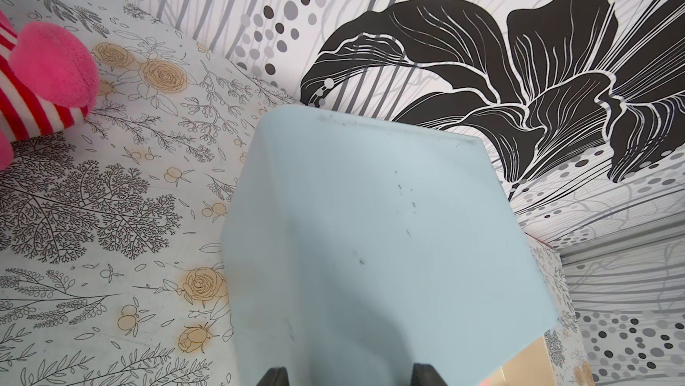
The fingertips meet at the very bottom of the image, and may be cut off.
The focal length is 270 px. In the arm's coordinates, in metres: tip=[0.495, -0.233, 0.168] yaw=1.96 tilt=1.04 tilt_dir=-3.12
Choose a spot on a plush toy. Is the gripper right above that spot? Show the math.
Plush toy: at (31, 73)
Going straight down, the gripper lands at: (346, 377)
Gap right in the image ≈ -0.163 m
Gap up in the image ≈ 0.149 m
Image right, in the arm's axes = (cos(yaw), sin(yaw)) = (cos(1.96), sin(1.96)) = (-0.379, 0.925)
Image up, in the arm's axes = (-sin(yaw), cos(yaw)) = (-0.925, -0.379)
Move = gap right * image right + gap up * image up = -0.163 * (-0.379, 0.925) + 0.149 * (-0.925, -0.379) = (-0.076, -0.207) m
Goal = tip + move = (0.495, -0.233) + (-0.076, -0.207) = (0.419, -0.440) m
Distance to move = sqrt((-0.076)^2 + (-0.207)^2) = 0.221 m
Lined up (within 0.02 m)? 0.221 >= 0.02, so no
